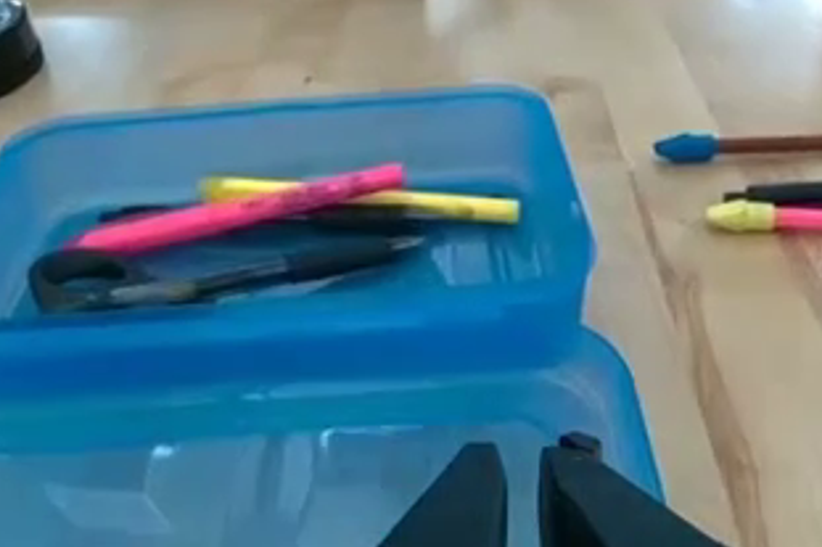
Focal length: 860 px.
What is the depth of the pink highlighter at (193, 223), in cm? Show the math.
Actual size ≈ 12.7 cm
Edges: (78, 248), (404, 178)
Size in pixels = √((404 − 78)² + (248 − 178)²) = 333 px
Distance = focal length × actual size / size in pixels = 860 × 12.7 / 333 = 32.8 cm
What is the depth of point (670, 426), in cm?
25.4
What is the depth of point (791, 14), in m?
0.49
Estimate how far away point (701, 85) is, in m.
0.42
